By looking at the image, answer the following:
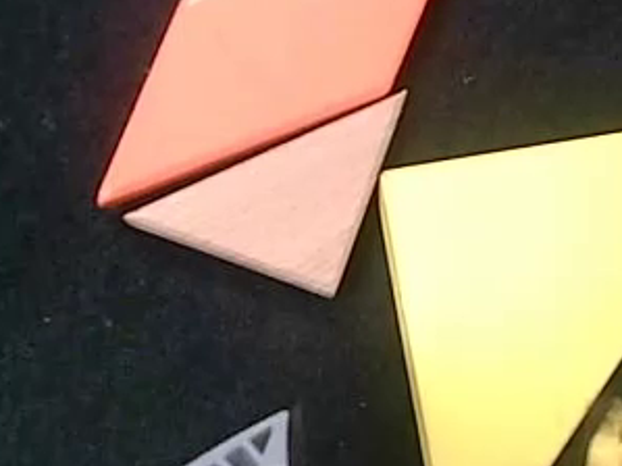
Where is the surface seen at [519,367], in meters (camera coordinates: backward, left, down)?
(-0.145, -0.032, 0.021)

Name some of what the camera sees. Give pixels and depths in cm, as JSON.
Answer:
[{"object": "parallelogram", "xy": [286, 42], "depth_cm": 14.7}]

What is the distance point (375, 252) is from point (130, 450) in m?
0.050

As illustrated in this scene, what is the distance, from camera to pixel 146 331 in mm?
150

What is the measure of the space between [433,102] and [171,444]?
69 mm

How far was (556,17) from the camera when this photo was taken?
0.158m

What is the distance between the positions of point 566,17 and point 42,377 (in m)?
0.103

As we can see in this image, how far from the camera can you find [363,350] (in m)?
0.151

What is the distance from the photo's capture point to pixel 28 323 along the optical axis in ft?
0.489

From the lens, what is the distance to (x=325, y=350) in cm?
15.1

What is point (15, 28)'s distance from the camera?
0.153 meters

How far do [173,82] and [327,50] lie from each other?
24 mm

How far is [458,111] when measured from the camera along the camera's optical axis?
156 millimetres

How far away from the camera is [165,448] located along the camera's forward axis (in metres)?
0.148

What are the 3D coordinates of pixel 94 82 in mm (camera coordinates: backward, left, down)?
(-153, 34, -24)
